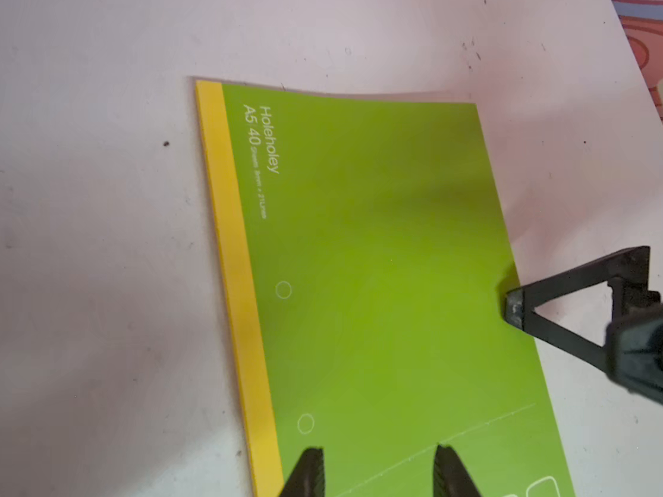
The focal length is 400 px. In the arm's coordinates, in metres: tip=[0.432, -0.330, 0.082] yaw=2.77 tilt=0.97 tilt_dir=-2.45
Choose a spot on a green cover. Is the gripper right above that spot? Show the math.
Green cover: at (399, 365)
Spot straight below the gripper: (276, 444)
Error right in the image ≈ 0.056 m
Error up in the image ≈ 0.028 m
Image right, in the arm's axes = (cos(yaw), sin(yaw)) = (cos(2.77), sin(2.77)) = (-0.932, 0.363)
Image up, in the arm's axes = (-sin(yaw), cos(yaw)) = (-0.363, -0.932)
Move = error right · image right + error up · image up = 0.056 · (-0.932, 0.363) + 0.028 · (-0.363, -0.932) = (-0.062, -0.006) m
Goal = tip + move = (0.432, -0.330) + (-0.062, -0.006) = (0.370, -0.336) m
Distance to move = √((-0.062)² + (-0.006)²) = 0.062 m
Lined up (within 0.02 m)? 0.062 ≥ 0.02, so no
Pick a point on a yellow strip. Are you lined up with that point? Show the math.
Yellow strip: at (209, 90)
Spot straight below the gripper: (276, 444)
Error right in the image ≈ -0.040 m
Error up in the image ≈ 0.124 m
Image right, in the arm's axes = (cos(yaw), sin(yaw)) = (cos(2.77), sin(2.77)) = (-0.932, 0.363)
Image up, in the arm's axes = (-sin(yaw), cos(yaw)) = (-0.363, -0.932)
Move = error right · image right + error up · image up = -0.040 · (-0.932, 0.363) + 0.124 · (-0.363, -0.932) = (-0.008, -0.130) m
Goal = tip + move = (0.432, -0.330) + (-0.008, -0.130) = (0.424, -0.460) m
Distance to move = √((-0.008)² + (-0.130)²) = 0.130 m
Lined up (within 0.02 m)? 0.130 ≥ 0.02, so no
